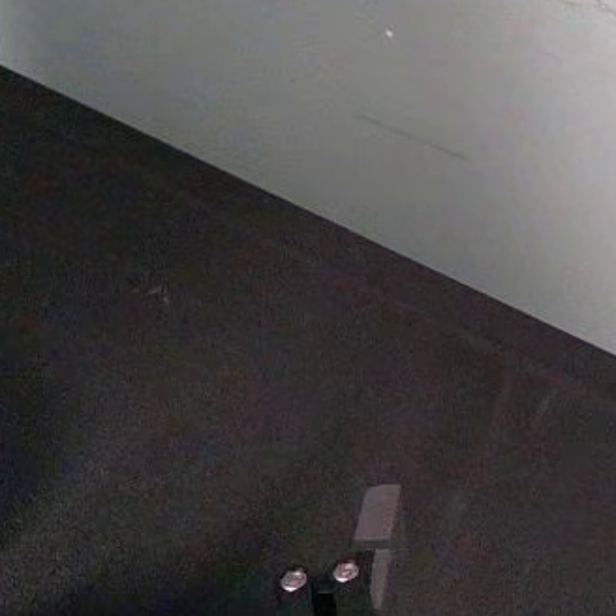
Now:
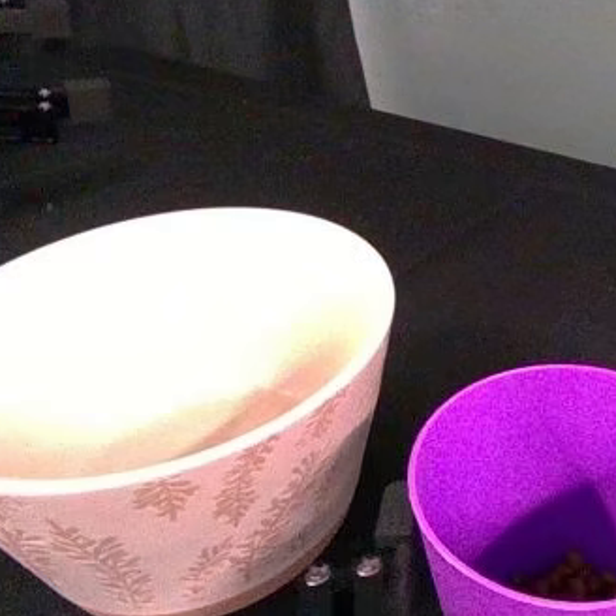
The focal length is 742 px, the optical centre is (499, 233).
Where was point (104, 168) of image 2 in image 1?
out of view
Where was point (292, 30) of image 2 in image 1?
out of view
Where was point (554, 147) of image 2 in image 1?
[202, 126]
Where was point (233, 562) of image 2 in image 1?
out of view
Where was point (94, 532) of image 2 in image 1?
out of view
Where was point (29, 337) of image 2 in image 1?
out of view
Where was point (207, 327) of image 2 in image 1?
out of view
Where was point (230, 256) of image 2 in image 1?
out of view
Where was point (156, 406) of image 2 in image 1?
out of view
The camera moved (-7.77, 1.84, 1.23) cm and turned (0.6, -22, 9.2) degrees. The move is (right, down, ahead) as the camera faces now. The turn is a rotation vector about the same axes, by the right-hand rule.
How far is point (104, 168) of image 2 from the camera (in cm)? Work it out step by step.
Match in image 1: out of view, so can't triangulate
Estimated depth ≈ 50.5 cm
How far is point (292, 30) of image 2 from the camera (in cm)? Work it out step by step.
Match in image 1: out of view, so can't triangulate
Estimated depth ≈ 86.4 cm
